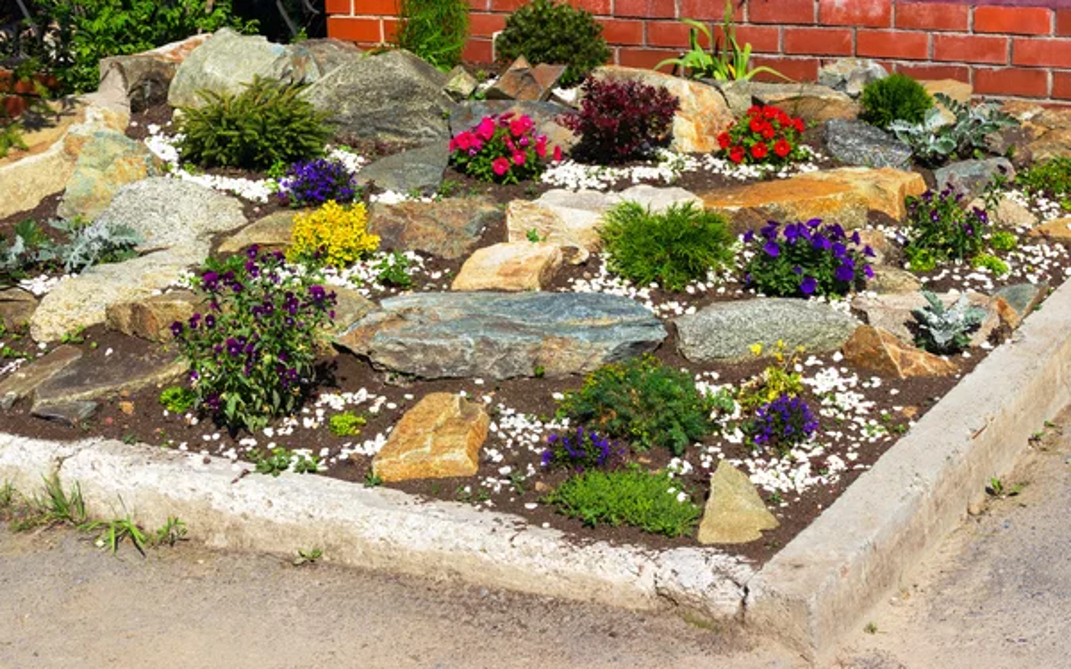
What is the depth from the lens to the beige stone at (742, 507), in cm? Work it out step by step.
Edge pixels: (726, 460), (726, 545)
Actual size across the view ~ 29.7 cm
Size in pixels = 545 - 460 = 85 px
Focal length ~ 1450 px
Depth = focal length * actual size / size in pixels = 1450 * 29.7 / 85 = 506.6 cm
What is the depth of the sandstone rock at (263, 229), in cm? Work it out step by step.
Edge pixels: (217, 247), (291, 238)
Actual size across the view ~ 38.5 cm
Size in pixels = sqrt((291 - 217)**2 + (247 - 238)**2) = 75 px
Depth = focal length * actual size / size in pixels = 1450 * 38.5 / 75 = 744.3 cm
